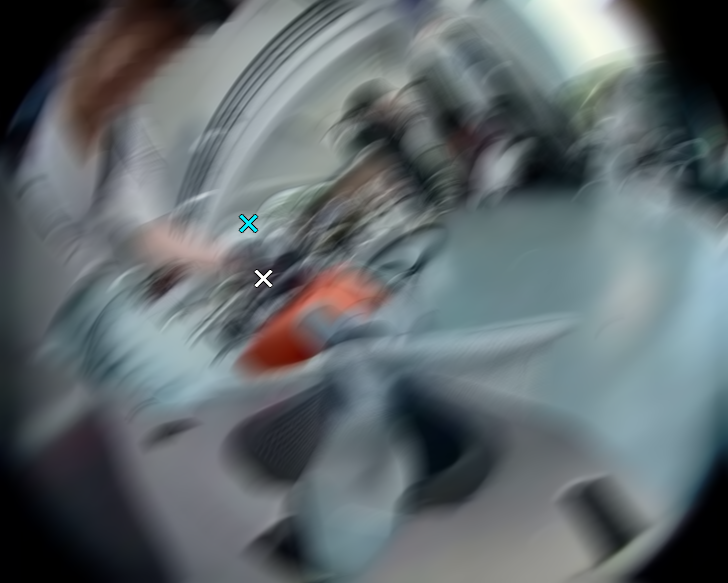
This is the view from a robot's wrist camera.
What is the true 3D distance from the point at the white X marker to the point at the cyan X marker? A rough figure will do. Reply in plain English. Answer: The Euclidean distance from the point at the white X marker to the point at the cyan X marker measures 10 cm.
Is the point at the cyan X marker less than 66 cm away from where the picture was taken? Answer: yes
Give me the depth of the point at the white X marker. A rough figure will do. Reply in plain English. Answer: In this image, the depth of the point at the white X marker is roughly 28 cm.
